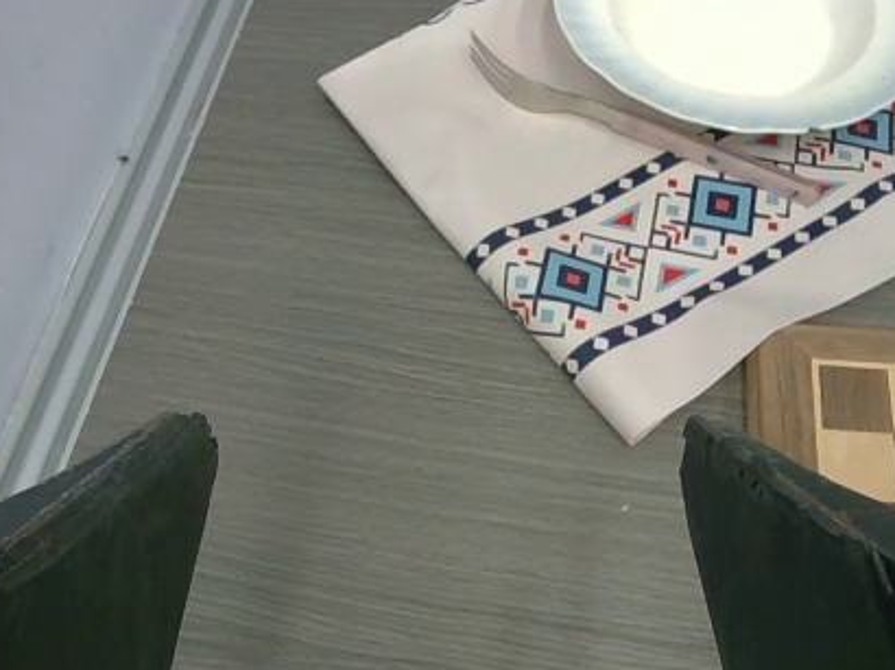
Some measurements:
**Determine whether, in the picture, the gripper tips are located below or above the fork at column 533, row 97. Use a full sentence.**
The gripper tips appear below the fork at column 533, row 97 in the picture.

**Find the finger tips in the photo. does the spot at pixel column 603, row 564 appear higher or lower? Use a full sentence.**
In the photo, the spot at pixel column 603, row 564 appears lower than the finger tips.

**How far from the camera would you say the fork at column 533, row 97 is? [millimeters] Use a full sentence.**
The image puts the fork at column 533, row 97 at a depth of 479 millimeters.

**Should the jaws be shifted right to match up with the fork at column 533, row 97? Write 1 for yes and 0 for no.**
1

